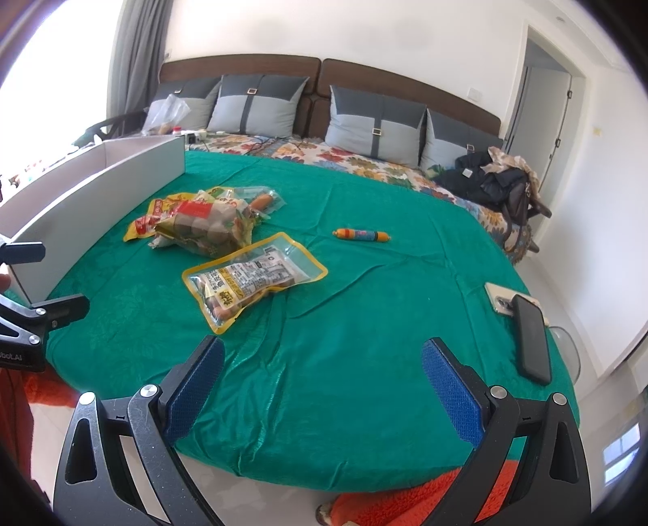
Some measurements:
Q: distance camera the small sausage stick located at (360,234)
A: 389 mm
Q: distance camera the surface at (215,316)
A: 218 mm
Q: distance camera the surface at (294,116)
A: 1278 mm
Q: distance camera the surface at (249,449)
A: 143 mm
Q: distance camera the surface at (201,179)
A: 497 mm
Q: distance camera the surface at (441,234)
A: 482 mm
